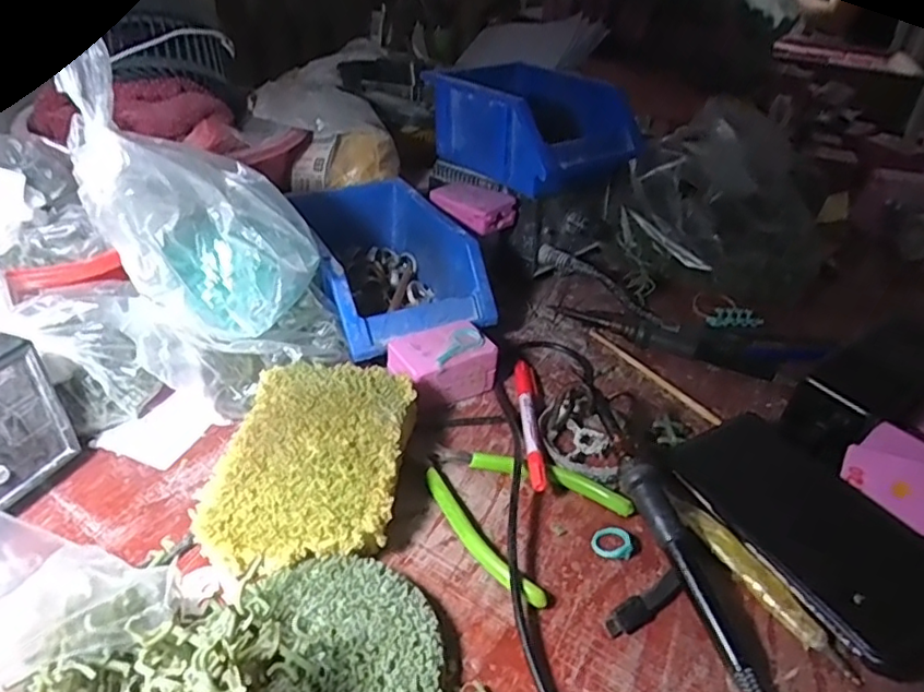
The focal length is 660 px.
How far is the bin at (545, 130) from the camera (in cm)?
60.6
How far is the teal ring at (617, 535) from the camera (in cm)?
37.9
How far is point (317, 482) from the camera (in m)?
0.36
